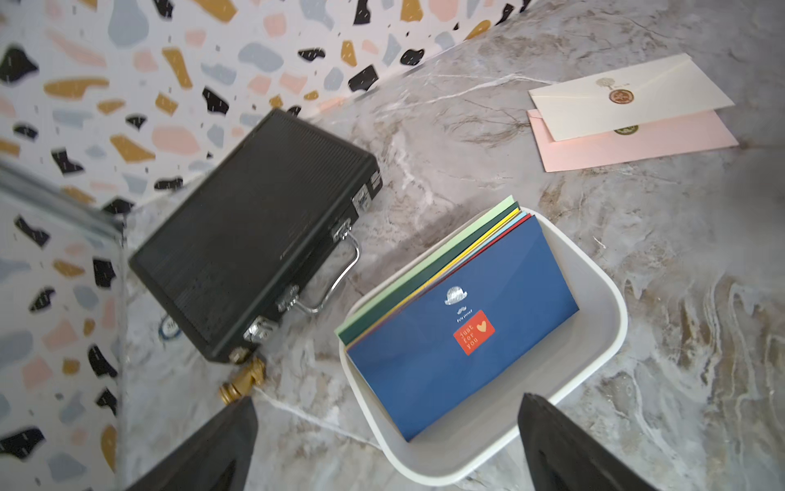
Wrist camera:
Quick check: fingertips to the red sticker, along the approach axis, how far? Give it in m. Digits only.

0.15

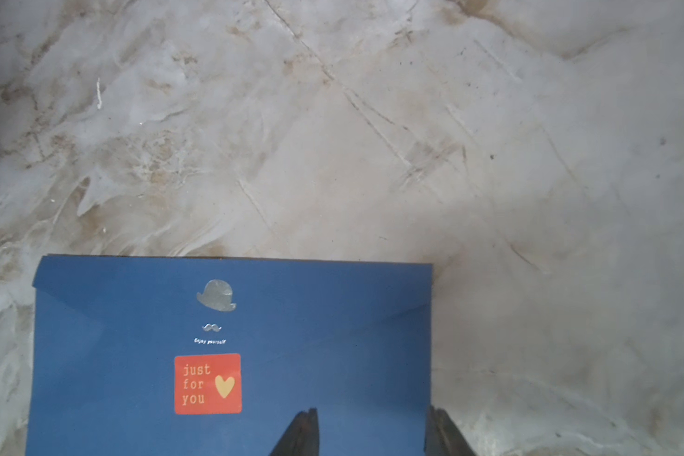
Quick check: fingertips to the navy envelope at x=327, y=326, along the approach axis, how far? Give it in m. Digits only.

0.06

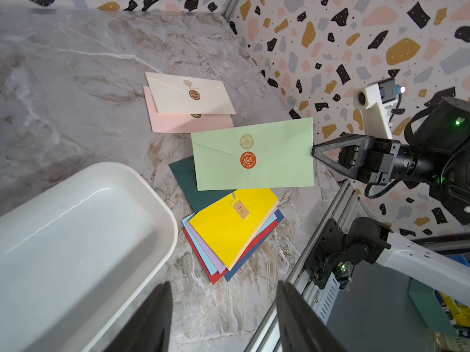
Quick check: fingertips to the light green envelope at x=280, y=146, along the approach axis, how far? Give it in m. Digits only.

0.25

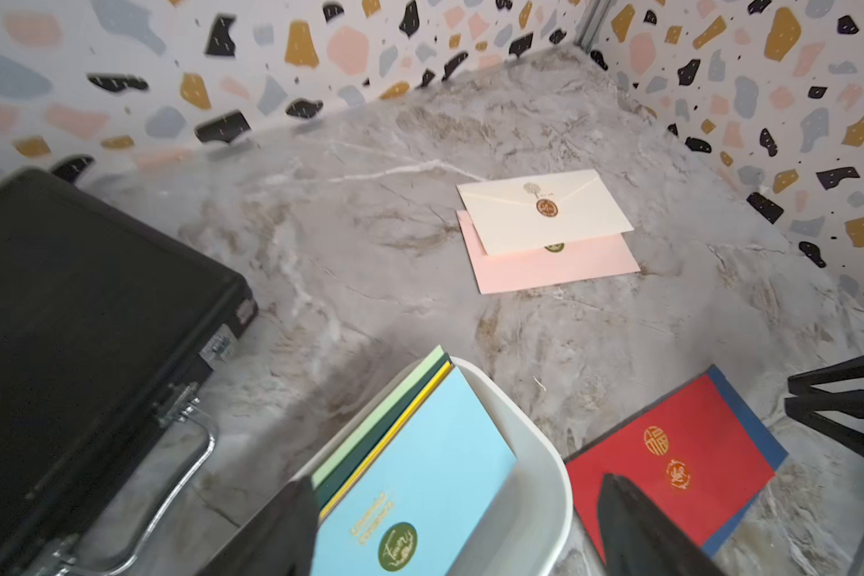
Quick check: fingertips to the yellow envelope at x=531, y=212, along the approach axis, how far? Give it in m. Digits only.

0.42

